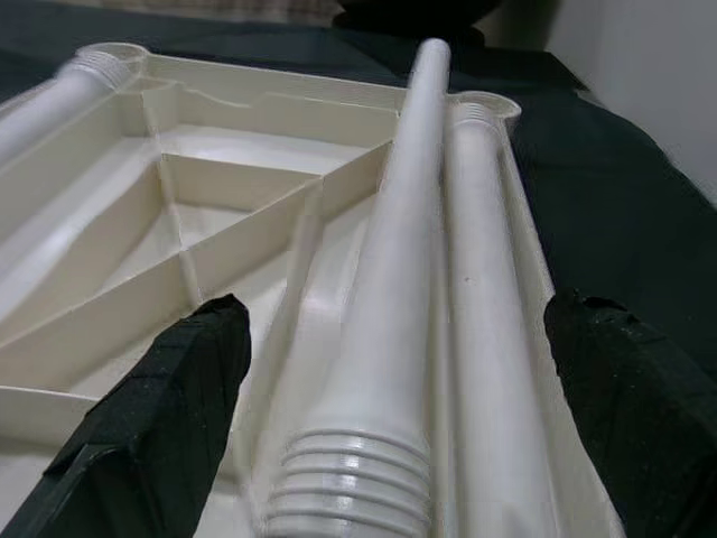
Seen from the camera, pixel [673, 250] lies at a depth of 289 mm.
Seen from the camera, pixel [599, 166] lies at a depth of 378 mm.
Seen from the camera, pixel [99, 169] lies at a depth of 254 mm.
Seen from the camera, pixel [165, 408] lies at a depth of 64 mm.
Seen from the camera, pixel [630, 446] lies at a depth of 72 mm.
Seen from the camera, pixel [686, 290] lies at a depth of 257 mm.
